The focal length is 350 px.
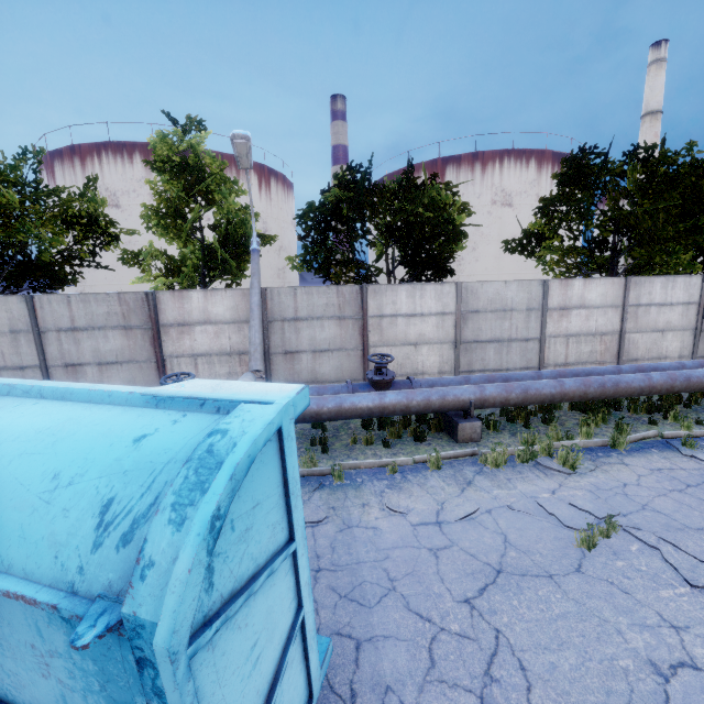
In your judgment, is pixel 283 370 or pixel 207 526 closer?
pixel 207 526

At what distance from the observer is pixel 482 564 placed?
4.61 m

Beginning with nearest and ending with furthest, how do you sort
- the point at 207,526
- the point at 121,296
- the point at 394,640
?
the point at 207,526 < the point at 394,640 < the point at 121,296

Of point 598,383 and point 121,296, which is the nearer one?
point 598,383

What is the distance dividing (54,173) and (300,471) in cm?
8802

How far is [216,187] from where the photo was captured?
15.3 m

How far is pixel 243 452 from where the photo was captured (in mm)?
2004

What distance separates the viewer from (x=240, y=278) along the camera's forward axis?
14516 millimetres

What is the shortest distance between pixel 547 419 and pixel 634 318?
5.86 m

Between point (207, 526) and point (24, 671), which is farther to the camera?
point (24, 671)

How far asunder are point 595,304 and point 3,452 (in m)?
13.9

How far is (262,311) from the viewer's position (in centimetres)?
995

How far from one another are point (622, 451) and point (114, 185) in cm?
8050

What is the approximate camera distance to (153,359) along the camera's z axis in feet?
31.9

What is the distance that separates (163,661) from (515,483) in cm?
635

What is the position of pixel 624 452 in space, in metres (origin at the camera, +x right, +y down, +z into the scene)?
(5.78, 2.14, 7.47)

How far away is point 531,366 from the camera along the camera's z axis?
1150cm

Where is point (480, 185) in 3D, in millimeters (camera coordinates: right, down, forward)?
(26577, -34561, 73000)

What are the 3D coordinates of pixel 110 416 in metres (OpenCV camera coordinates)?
(-1.89, 0.50, 2.76)

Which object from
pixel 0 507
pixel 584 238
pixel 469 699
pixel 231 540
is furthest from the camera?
pixel 584 238

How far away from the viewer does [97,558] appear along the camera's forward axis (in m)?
1.95

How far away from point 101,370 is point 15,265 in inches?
238

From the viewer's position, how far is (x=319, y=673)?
3.18m
